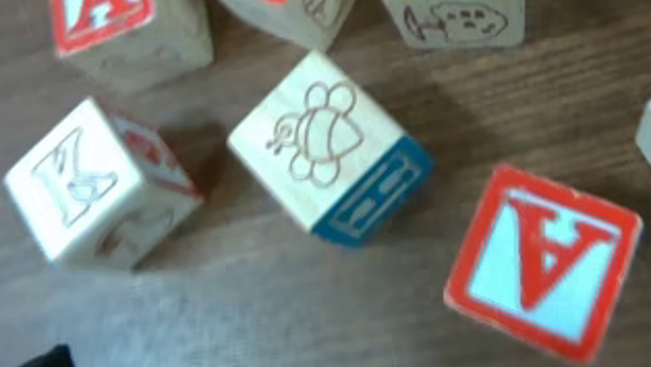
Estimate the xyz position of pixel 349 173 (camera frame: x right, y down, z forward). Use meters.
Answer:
(0.005, -0.002, 0.142)

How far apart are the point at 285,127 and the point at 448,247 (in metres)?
0.05

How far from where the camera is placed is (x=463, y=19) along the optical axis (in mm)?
154

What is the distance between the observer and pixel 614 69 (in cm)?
15.6

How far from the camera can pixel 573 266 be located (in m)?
0.12

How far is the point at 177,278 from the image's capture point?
18.5 cm

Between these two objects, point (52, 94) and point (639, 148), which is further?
point (52, 94)

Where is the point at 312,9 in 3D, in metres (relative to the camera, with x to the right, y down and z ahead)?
(-0.003, -0.044, 0.168)

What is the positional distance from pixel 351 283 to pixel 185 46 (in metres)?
0.08

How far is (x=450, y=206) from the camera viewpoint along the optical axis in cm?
16.4

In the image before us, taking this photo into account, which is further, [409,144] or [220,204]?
[220,204]

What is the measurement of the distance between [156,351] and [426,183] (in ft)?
0.27

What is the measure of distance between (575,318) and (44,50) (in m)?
0.18

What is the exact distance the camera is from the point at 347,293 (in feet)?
0.55

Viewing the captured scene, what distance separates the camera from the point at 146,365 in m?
0.18

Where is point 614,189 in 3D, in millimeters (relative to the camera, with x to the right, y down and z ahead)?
(67, 1, 151)

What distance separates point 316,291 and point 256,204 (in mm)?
29

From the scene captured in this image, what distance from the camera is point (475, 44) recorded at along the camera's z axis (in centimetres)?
16.7

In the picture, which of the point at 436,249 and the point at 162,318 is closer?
the point at 436,249

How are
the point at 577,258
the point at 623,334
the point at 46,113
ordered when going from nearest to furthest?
the point at 577,258, the point at 623,334, the point at 46,113

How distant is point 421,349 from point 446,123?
0.06 metres

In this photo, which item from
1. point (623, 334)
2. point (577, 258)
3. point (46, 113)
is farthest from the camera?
point (46, 113)

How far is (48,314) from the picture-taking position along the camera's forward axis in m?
0.20
